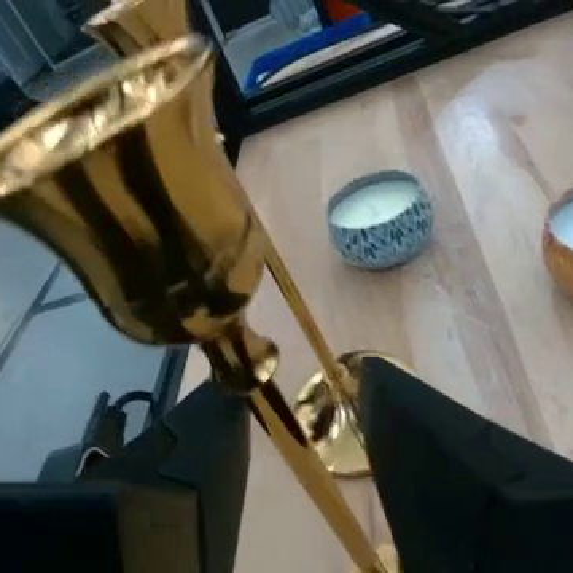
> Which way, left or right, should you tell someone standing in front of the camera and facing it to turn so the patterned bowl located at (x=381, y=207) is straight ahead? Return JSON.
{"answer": "left"}
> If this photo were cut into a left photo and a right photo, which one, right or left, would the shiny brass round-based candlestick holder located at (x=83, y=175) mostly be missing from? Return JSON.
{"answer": "right"}
